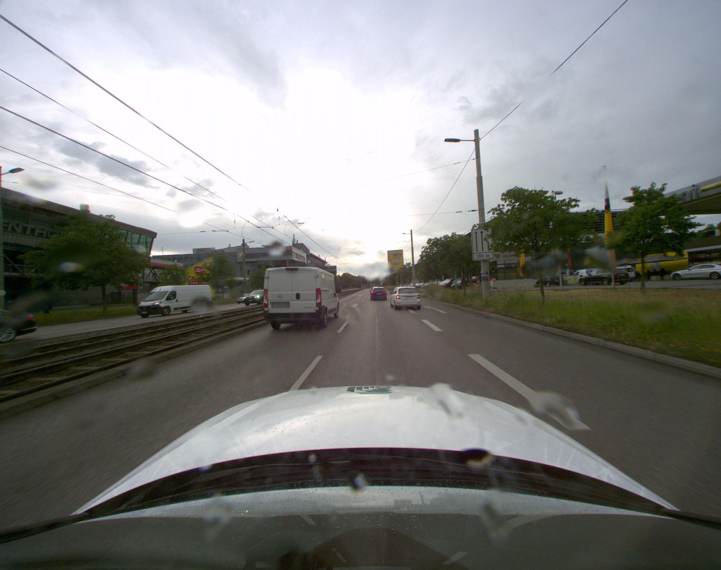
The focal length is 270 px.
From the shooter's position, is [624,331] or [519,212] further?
[519,212]

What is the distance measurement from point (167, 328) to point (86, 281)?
21.2 metres

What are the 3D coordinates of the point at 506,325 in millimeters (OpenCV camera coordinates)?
(5063, 1484, 9659)

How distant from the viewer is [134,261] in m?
26.1

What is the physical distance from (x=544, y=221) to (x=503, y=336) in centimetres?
561

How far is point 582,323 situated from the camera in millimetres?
7530

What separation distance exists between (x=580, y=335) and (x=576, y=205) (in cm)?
622

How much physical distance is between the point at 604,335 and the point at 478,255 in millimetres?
11071

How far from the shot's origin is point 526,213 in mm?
10643

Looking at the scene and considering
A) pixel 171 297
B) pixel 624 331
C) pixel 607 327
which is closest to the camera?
pixel 624 331

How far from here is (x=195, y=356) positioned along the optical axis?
6.13m

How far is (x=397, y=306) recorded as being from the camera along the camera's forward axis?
16.2 metres

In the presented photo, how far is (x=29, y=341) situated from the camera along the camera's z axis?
888cm

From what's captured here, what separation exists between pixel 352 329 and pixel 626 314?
756 centimetres

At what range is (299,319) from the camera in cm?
852

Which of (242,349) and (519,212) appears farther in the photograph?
(519,212)

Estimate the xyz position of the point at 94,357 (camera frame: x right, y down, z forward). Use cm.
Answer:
(-673, 181, 669)

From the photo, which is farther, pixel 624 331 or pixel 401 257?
pixel 401 257

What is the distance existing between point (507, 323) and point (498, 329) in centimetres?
155

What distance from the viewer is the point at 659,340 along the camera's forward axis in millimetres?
5490

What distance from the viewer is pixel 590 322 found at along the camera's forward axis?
7.61 metres

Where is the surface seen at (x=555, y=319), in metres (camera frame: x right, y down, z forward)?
(6.12, 1.15, 8.70)

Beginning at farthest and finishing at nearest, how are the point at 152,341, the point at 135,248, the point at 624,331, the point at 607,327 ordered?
1. the point at 135,248
2. the point at 152,341
3. the point at 607,327
4. the point at 624,331
